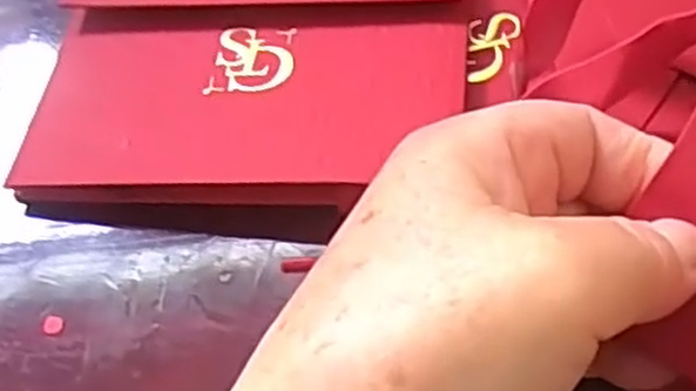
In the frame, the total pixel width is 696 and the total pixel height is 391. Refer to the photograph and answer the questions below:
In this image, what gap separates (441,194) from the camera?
0.518 ft

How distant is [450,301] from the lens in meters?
0.138

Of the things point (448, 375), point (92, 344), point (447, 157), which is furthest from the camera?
point (92, 344)

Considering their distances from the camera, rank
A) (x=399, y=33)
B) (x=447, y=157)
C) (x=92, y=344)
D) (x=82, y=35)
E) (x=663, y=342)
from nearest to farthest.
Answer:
(x=447, y=157), (x=663, y=342), (x=92, y=344), (x=399, y=33), (x=82, y=35)

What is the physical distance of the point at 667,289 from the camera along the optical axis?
0.161m

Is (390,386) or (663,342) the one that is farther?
(663,342)

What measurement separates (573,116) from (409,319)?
0.072m

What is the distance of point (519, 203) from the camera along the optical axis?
0.170 metres

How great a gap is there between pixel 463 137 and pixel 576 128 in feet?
0.101

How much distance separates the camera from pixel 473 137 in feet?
0.560

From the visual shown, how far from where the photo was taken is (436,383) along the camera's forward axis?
0.135m

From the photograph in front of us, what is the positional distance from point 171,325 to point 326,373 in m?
0.114

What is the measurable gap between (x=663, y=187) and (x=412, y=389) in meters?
0.083

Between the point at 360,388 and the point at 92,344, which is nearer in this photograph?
the point at 360,388

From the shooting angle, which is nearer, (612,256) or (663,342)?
(612,256)

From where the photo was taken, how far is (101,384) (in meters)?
0.236

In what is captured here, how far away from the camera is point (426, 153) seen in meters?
0.169

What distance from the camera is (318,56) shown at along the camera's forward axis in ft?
0.918

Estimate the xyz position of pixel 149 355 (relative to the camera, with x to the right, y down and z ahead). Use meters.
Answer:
(-0.054, 0.044, 0.239)

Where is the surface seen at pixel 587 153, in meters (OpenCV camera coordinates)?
(0.053, -0.009, 0.186)

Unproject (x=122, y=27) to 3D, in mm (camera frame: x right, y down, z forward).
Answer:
(-78, -58, 305)

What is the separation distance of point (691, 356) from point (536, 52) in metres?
0.106

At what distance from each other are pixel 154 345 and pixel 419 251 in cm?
11.7
